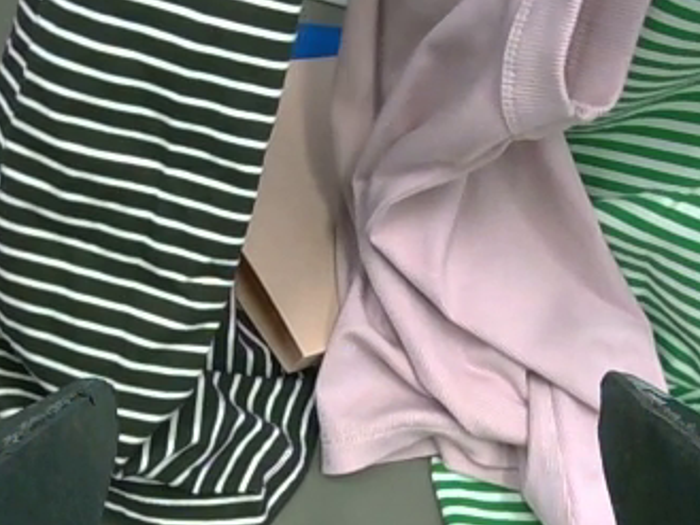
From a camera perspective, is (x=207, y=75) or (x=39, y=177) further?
(x=39, y=177)

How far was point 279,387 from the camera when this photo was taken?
0.390m

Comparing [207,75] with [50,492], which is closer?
[50,492]

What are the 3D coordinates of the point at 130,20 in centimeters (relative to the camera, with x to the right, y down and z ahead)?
(-7.0, -7.7, 26.6)

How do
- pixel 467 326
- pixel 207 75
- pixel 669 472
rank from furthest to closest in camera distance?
pixel 467 326
pixel 207 75
pixel 669 472

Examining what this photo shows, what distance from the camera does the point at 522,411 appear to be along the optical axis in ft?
1.230

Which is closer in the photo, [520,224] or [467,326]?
[467,326]

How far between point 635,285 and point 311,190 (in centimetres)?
17.1

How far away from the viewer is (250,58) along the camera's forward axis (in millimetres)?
268

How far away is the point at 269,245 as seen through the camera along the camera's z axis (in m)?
0.405

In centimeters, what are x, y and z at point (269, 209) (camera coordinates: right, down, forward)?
(-4.1, -2.7, 42.4)

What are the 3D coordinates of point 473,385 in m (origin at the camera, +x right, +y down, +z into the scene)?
(0.056, 0.056, 0.375)

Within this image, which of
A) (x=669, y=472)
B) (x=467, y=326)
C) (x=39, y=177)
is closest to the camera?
(x=669, y=472)

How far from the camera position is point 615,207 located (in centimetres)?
38.5

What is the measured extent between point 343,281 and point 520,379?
0.096 metres

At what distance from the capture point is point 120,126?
28.1 cm

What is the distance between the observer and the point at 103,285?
30.3 cm

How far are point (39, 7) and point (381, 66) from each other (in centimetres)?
17.1

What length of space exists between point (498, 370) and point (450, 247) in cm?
6.0

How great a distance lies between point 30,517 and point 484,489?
0.309 m

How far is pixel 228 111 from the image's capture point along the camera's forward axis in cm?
27.6

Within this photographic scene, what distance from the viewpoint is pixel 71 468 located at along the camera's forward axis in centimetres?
12.5

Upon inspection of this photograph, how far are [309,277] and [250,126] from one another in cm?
13.4
